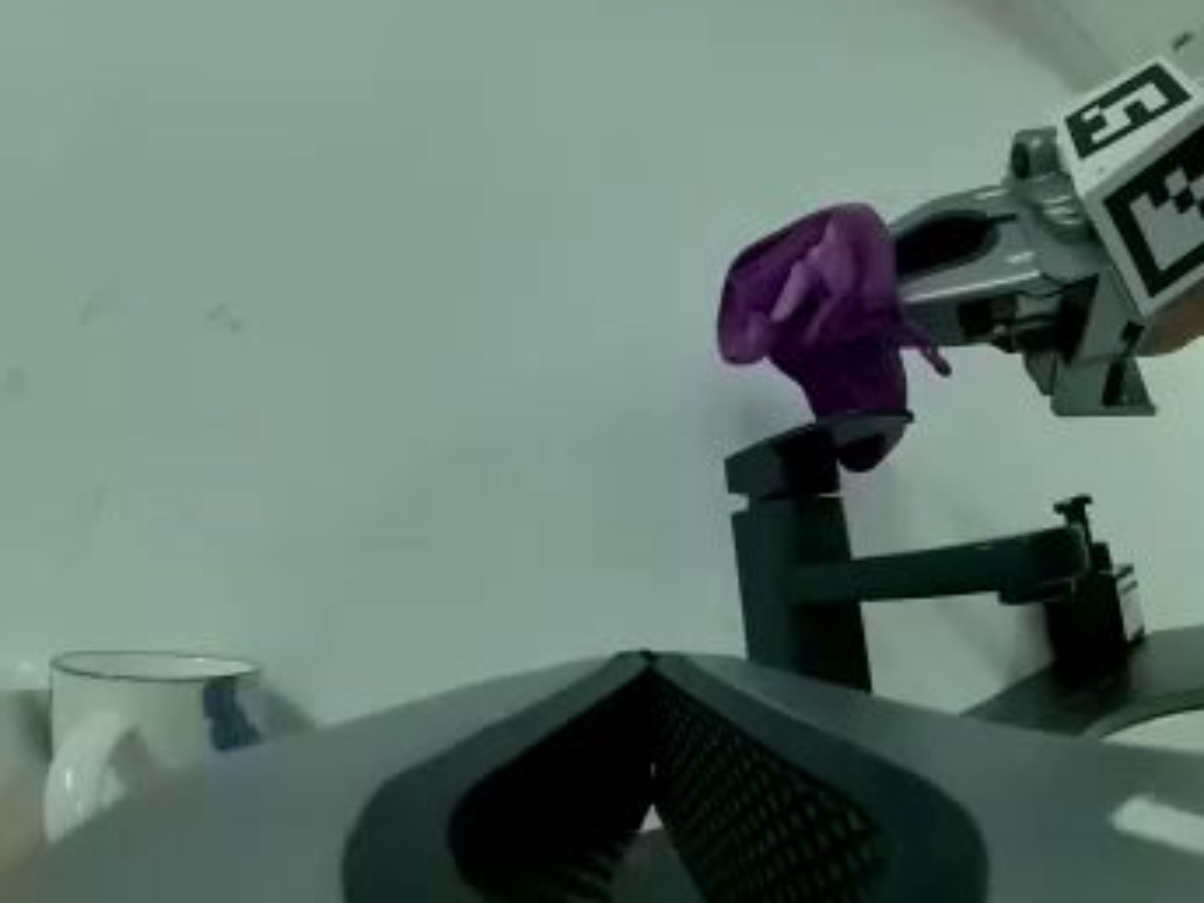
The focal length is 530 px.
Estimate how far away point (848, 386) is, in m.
0.244
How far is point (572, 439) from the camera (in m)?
0.280
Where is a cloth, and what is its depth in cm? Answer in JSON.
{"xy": [810, 299], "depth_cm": 23.1}
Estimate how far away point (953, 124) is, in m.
0.692
